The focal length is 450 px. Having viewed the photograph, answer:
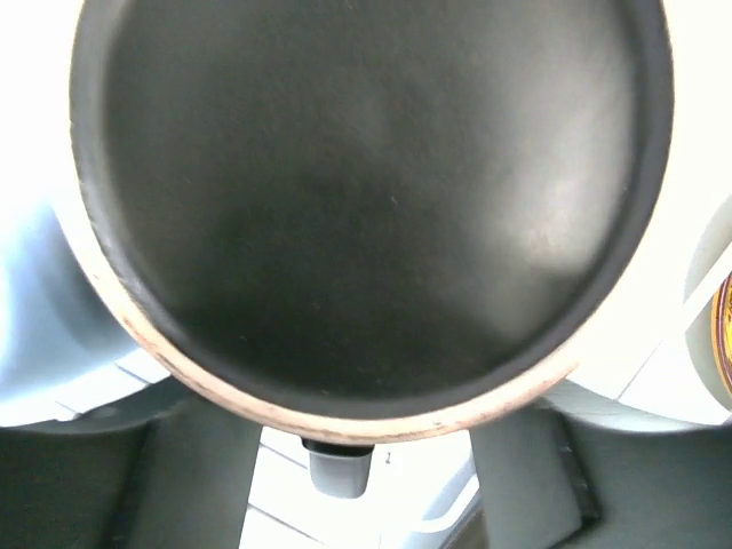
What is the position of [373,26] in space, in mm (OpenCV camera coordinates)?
(1, -38, 67)

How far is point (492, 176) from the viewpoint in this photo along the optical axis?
7.0cm

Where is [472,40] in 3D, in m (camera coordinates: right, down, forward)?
(0.016, -0.036, 0.067)

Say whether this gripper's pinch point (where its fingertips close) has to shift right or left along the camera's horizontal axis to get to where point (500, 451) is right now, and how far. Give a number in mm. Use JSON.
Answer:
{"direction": "right", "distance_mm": 31}

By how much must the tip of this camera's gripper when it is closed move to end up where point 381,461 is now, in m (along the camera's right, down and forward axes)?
(0.007, 0.072, 0.068)

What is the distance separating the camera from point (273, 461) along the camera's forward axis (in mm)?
219

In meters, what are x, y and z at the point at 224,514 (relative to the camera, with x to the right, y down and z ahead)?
(-0.033, 0.053, 0.100)

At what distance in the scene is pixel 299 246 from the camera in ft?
0.240

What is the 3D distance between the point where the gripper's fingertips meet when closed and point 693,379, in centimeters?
16.6

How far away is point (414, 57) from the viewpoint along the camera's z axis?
2.67 inches

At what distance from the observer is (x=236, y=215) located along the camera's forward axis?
0.073 meters

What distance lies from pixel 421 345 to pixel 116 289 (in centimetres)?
5.2

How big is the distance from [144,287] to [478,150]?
0.194ft

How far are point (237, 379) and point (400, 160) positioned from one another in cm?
4.6

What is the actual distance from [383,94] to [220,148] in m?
0.027

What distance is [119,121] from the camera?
0.233 ft

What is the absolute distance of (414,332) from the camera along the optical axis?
7.5 cm

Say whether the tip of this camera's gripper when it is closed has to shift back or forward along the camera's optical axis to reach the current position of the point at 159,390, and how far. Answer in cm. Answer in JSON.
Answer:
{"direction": "back", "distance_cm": 6.1}

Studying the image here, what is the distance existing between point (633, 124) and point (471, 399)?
5.1 cm

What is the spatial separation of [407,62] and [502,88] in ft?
0.049

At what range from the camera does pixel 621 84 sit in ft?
0.220

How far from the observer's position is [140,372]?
0.211m
